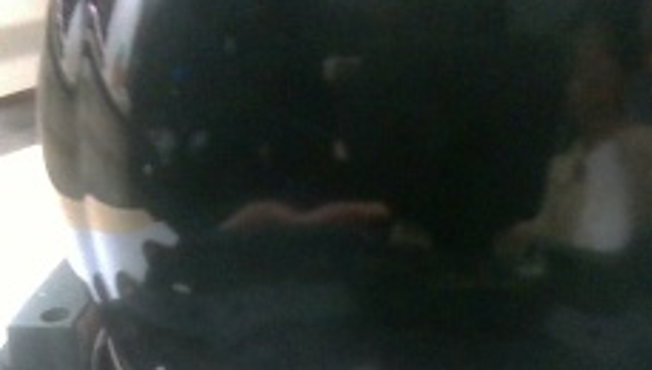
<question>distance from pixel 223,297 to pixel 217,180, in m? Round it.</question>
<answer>0.01</answer>
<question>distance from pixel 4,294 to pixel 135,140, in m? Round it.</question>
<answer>0.23</answer>
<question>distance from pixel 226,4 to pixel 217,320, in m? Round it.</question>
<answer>0.03</answer>
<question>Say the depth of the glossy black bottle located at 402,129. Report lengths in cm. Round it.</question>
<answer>4</answer>
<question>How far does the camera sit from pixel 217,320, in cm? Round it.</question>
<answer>5</answer>
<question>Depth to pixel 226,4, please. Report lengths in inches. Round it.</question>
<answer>2</answer>
